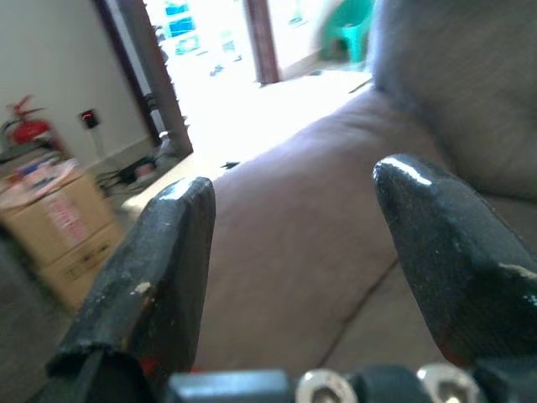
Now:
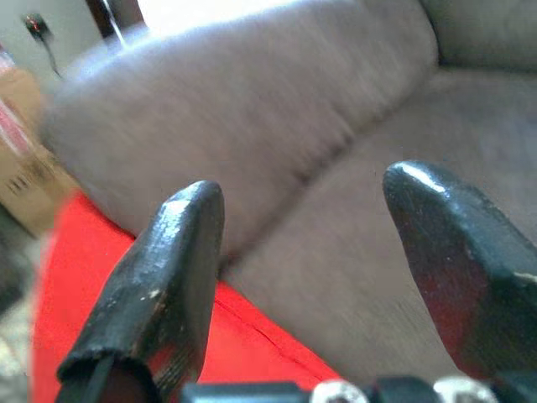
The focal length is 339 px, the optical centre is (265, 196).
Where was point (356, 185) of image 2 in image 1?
[389, 327]
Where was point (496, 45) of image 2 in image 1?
[504, 179]
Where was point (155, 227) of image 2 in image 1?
on the gripper
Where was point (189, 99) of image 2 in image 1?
[251, 266]
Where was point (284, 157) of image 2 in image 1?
[327, 307]
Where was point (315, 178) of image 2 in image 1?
[353, 317]
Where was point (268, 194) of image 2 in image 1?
[316, 341]
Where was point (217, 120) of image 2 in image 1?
[274, 283]
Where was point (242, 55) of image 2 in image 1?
[290, 218]
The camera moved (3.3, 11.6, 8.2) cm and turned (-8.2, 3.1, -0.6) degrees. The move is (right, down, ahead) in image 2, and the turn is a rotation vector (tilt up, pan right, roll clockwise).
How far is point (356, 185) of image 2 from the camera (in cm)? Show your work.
Same point in image 1: (389, 327)
Lens distortion: small
Corrected for the turn = (389, 327) rotated by (8.2, -3.1, 0.6) degrees = (363, 273)
Disparity in y = 273 - 185 = 88 px
Pixels from centre = 273 - 196 = 77 px
Depth = (focal length * move down - pixels from centre * move ahead) / disparity = (339 * 11.6 - 77 * 8.2) / 88 = (3932.4 - 631.4) / 88 = 3301 / 88 = 37.5 cm
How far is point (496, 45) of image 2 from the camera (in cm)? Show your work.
Same point in image 1: (504, 179)
Lens distortion: small
Corrected for the turn = (504, 179) rotated by (8.2, -3.1, 0.6) degrees = (482, 134)
Disparity in y = 134 - 45 = 89 px
Pixels from centre = 134 - 196 = -62 px
Depth = (focal length * move down - pixels from centre * move ahead) / disparity = (339 * 11.6 - (-62) * 8.2) / 89 = (3932.4 - (-508.4)) / 89 = 4440.8 / 89 = 49.9 cm
